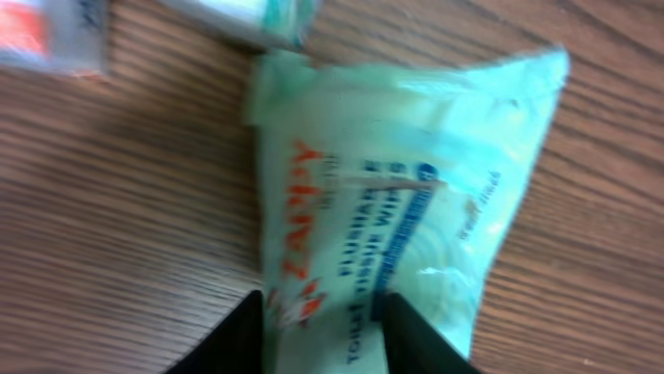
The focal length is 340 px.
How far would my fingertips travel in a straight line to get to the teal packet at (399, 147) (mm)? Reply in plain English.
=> My estimate: 49 millimeters.
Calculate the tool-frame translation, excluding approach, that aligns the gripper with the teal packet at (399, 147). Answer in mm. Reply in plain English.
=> Move the gripper 19 millimeters to the right and 43 millimeters up.
